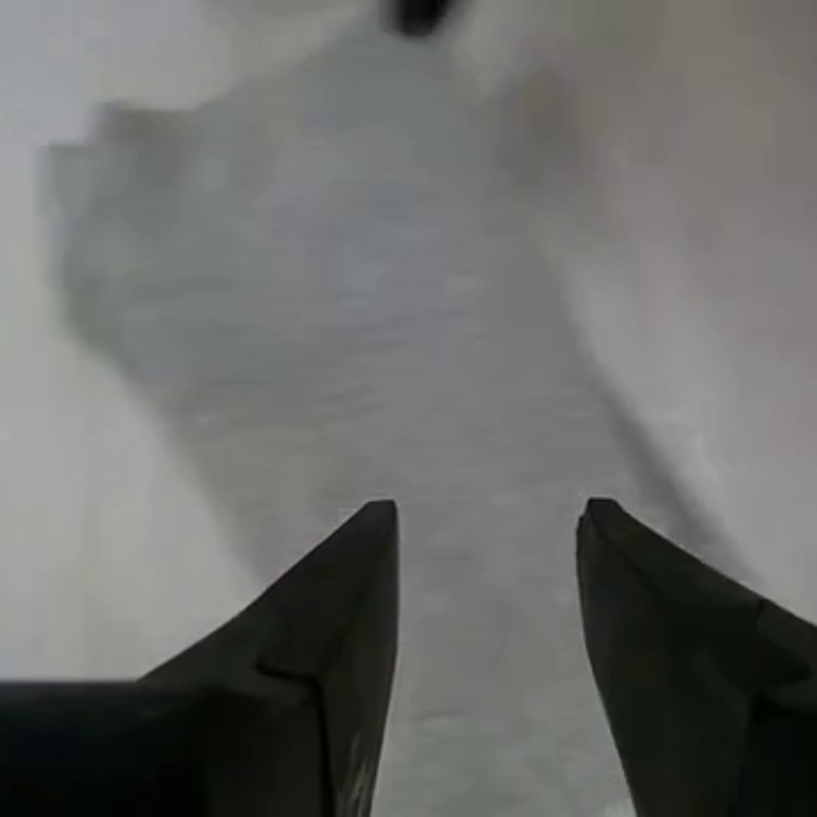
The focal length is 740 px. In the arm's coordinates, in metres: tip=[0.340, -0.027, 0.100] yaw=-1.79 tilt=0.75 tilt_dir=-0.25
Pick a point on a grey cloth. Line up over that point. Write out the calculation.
Grey cloth: pixel (312, 284)
Spot straight below the gripper: (444, 616)
Offset right in the image ~ -0.041 m
Offset up in the image ~ 0.100 m
Image right, in the arm's axes = (cos(yaw), sin(yaw)) = (cos(-1.79), sin(-1.79)) = (-0.217, -0.976)
Image up, in the arm's axes = (-sin(yaw), cos(yaw)) = (0.976, -0.217)
Move = offset right * image right + offset up * image up = -0.041 * (-0.217, -0.976) + 0.100 * (0.976, -0.217) = (0.106, 0.018) m
Target = tip + move = (0.340, -0.027) + (0.106, 0.018) = (0.446, -0.009) m
Distance to move = sqrt(0.106**2 + 0.018**2) = 0.108 m
Lined up before moving (within 0.02 m)? 0.108 >= 0.02, so no
